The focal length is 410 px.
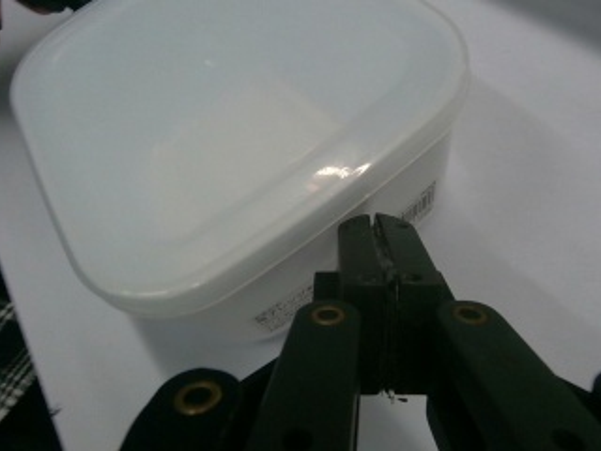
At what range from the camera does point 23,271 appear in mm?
188

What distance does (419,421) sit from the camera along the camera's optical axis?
0.12 meters

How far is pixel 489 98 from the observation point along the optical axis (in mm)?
167

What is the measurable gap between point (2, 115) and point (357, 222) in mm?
240

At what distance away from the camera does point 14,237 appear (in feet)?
0.65

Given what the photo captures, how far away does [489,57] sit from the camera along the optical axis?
177 mm

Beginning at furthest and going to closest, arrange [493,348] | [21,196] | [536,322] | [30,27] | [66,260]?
[30,27] > [21,196] > [66,260] > [536,322] > [493,348]

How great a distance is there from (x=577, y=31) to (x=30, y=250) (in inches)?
10.37

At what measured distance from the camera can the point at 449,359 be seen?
0.210 ft

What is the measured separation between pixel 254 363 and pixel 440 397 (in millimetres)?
74

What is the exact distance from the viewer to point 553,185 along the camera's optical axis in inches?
5.60

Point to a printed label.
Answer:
(419, 203)

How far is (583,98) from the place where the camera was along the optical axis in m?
0.15

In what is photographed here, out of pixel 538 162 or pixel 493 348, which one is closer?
pixel 493 348

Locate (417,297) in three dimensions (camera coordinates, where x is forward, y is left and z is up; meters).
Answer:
(0.075, -0.022, -0.014)

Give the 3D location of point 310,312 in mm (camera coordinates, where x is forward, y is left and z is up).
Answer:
(71, -2, -15)

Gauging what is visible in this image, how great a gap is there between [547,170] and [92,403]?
18.7 cm

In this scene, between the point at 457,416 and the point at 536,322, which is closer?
the point at 457,416
